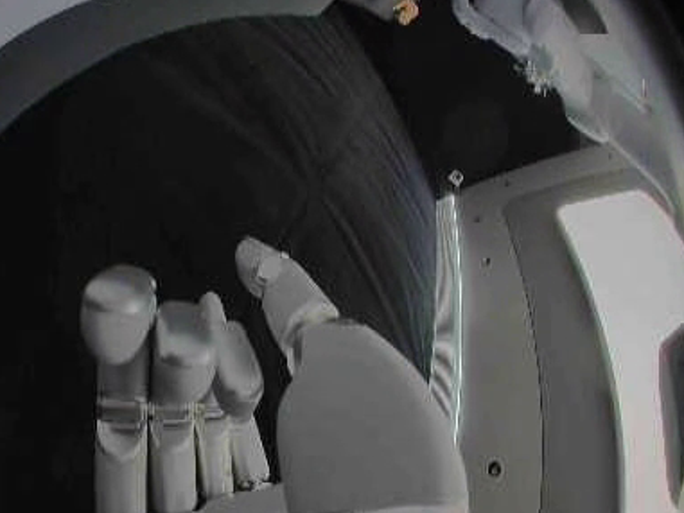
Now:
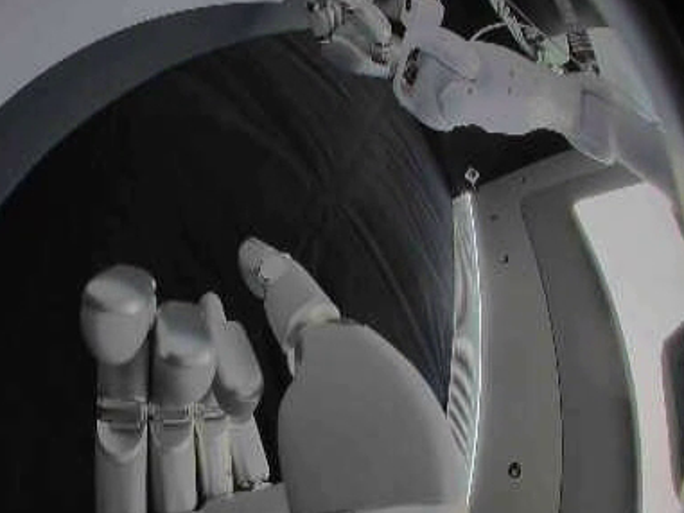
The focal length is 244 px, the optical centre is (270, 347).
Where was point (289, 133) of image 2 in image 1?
[271, 125]
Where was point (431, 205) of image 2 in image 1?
[415, 205]
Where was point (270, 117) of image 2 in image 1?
[251, 108]
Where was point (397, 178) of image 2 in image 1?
[381, 176]
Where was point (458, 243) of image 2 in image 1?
[441, 244]
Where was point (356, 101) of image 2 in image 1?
[341, 97]
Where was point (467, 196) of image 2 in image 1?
[451, 198]
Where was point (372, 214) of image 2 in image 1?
[354, 211]
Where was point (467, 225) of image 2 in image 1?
[450, 226]
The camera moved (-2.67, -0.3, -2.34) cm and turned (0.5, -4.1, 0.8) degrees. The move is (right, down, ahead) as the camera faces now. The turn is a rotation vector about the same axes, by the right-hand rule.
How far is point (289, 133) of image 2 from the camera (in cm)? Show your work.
Match in image 1: (271, 125)
Lens distortion: too large to triangulate
Estimated depth ≈ 82.0 cm
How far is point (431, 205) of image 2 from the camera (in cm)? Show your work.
Match in image 1: (415, 205)
Lens distortion: too large to triangulate
Estimated depth ≈ 164.7 cm
